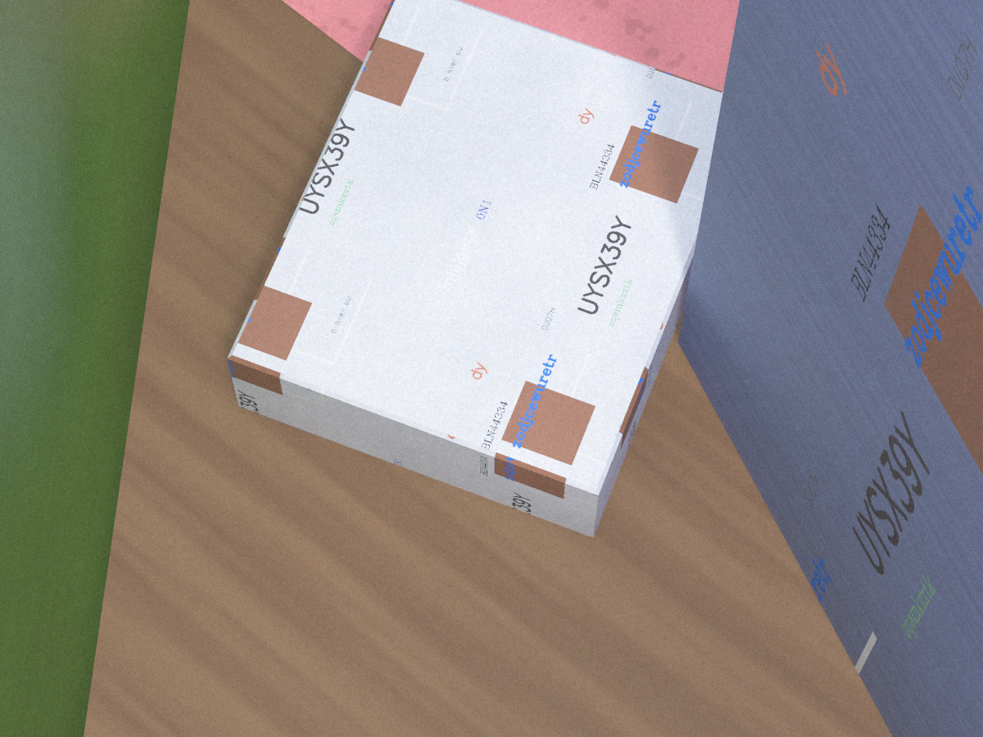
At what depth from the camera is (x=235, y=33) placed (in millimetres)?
557

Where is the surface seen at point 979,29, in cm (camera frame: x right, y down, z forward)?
(5.9, -4.1, 31.8)

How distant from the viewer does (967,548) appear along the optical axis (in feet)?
1.338

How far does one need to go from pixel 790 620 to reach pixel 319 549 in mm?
93

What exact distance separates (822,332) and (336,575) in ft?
0.413

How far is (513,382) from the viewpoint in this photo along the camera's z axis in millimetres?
498

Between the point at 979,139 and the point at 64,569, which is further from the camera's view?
the point at 64,569

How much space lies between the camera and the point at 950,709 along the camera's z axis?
45.5 cm

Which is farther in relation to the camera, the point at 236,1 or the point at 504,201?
the point at 236,1

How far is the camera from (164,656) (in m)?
0.507

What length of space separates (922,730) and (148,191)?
185 mm

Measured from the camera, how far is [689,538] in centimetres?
51.6

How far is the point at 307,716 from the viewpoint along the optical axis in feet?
1.649

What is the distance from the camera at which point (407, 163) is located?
515 millimetres

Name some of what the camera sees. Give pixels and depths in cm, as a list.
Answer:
- box (486, 259): 50.7 cm

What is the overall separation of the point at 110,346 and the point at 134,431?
0.031 m

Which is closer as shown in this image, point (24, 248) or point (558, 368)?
point (24, 248)

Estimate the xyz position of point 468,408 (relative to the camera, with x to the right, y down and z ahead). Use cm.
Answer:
(-0.4, 0.8, 49.6)
